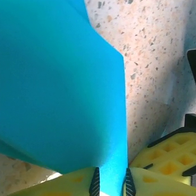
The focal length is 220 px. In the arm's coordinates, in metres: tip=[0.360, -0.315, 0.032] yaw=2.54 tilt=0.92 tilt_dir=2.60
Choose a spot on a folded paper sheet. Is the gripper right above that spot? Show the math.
Folded paper sheet: pixel (30, 74)
Spot straight below the gripper: (78, 157)
Gap right in the image ≈ -0.015 m
Gap up in the image ≈ 0.044 m
Image right, in the arm's axes = (cos(yaw), sin(yaw)) = (cos(2.54), sin(2.54)) = (-0.824, 0.566)
Image up, in the arm's axes = (-sin(yaw), cos(yaw)) = (-0.566, -0.824)
Move = gap right × image right + gap up × image up = -0.015 × (-0.824, 0.566) + 0.044 × (-0.566, -0.824) = (-0.013, -0.045) m
New position = tip + move = (0.360, -0.315) + (-0.013, -0.045) = (0.347, -0.360) m
Distance to move = √((-0.013)² + (-0.045)²) = 0.047 m
Lined up (within 0.02 m)? 0.047 ≥ 0.02, so no
